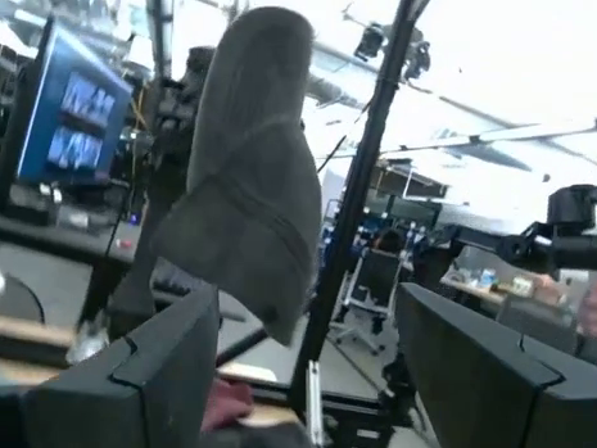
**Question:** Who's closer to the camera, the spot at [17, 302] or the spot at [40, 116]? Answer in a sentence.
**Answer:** The spot at [40, 116] is closer.

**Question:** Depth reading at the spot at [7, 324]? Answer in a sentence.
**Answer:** I'd estimate 776 millimetres.

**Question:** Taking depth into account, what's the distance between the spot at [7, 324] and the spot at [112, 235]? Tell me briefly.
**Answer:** Somewhere around 489 millimetres.

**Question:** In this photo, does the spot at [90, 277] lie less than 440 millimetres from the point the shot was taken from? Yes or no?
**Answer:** No

